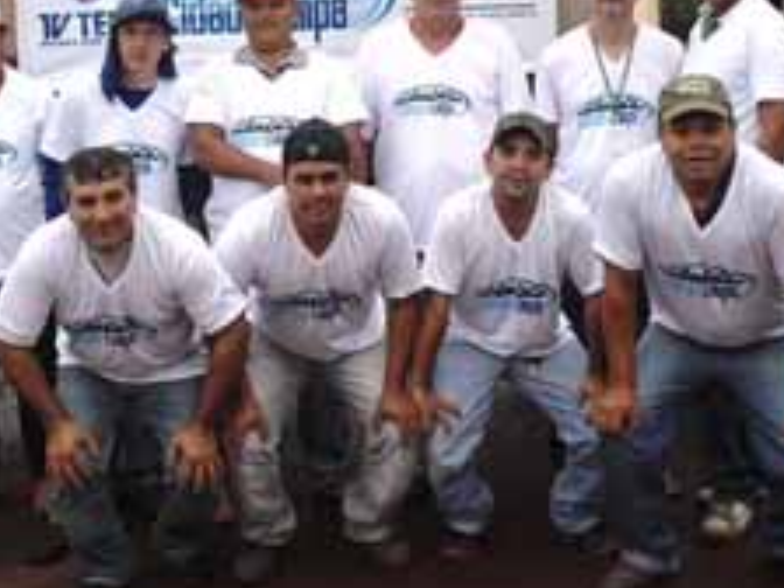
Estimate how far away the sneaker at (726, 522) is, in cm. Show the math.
Opposite edges: (700, 520), (753, 519)
Real span across the line of sight ≈ 14.6 cm
Span in pixels = √((753 − 700)² + (520 − 519)²) = 53 px
Focal length ≈ 1490 px
Distance = focal length × real span ÷ span in pixels = 1490 × 14.6 ÷ 53 = 410.5 cm
